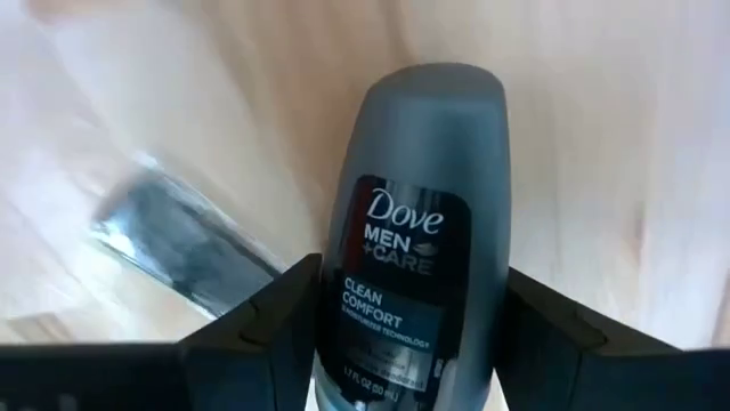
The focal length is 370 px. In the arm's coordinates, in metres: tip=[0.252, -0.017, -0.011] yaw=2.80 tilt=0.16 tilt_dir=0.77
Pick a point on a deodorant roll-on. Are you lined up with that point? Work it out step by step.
Deodorant roll-on: pixel (414, 267)
Spot straight below the gripper: (401, 269)
Error right in the image: about 0.001 m
Error up in the image: about 0.022 m
Image right, in the arm's axes = (cos(yaw), sin(yaw)) = (cos(2.80), sin(2.80)) = (-0.942, 0.335)
Image up, in the arm's axes = (-sin(yaw), cos(yaw)) = (-0.335, -0.942)
Move = error right * image right + error up * image up = 0.001 * (-0.942, 0.335) + 0.022 * (-0.335, -0.942) = (-0.008, -0.020) m
New position = tip + move = (0.252, -0.017) + (-0.008, -0.020) = (0.244, -0.037) m
Length of the move = sqrt((-0.008)^2 + (-0.020)^2) = 0.022 m
Lined up (within 0.02 m)? 0.022 >= 0.02, so no
